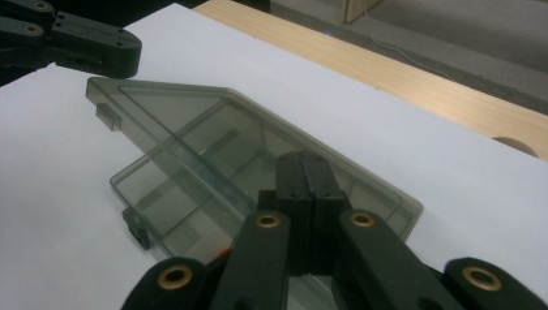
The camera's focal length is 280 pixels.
**So how much further back is point 140,245 than point 13,18, then?**
about 102 millimeters

**Does point 432,160 appear closer to the camera than point 367,70 in this picture? True or false?**
true

**How far away does point 432,212 sit from the point where this was shot?**
about 240 millimeters

